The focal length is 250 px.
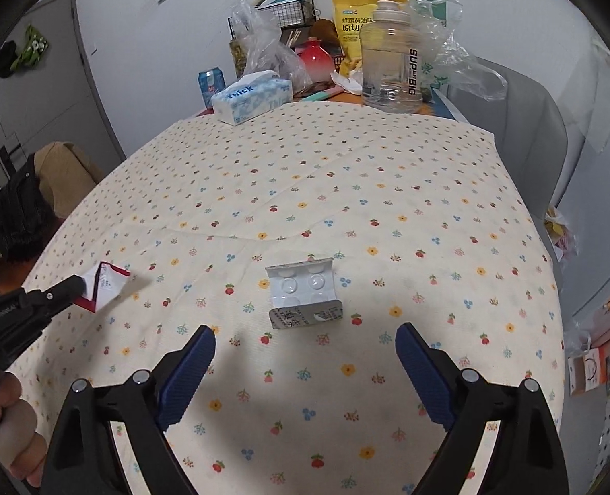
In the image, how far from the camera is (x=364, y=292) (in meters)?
0.16

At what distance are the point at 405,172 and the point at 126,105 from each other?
5.348 ft

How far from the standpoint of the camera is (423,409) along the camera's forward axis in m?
0.10

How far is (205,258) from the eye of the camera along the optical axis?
19.0cm

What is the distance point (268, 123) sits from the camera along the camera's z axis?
38.0 cm

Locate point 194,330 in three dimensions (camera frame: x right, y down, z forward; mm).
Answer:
(-75, 56, 149)

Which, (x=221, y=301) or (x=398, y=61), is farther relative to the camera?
(x=398, y=61)

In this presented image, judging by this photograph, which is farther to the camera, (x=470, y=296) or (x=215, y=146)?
(x=215, y=146)

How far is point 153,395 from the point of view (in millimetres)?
59

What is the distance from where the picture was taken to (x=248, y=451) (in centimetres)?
9.7

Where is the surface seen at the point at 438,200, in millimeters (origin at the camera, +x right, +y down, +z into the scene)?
(128, -47, 211)

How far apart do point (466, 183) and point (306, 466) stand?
29.5 cm

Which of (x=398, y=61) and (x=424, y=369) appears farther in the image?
(x=398, y=61)

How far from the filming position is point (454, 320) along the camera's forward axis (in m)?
0.13

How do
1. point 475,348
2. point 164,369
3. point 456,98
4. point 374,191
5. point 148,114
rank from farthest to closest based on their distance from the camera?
point 148,114 → point 456,98 → point 374,191 → point 475,348 → point 164,369

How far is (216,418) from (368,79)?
1.671 feet

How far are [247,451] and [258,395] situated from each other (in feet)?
0.12

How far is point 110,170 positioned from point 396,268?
1894 mm

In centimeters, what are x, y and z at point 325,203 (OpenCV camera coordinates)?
(1.9, -4.0, 22.0)

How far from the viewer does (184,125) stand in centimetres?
48.2

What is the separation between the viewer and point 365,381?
0.12 meters

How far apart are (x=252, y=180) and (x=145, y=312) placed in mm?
173

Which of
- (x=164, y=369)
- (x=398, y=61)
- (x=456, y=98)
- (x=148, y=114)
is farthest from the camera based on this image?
(x=148, y=114)
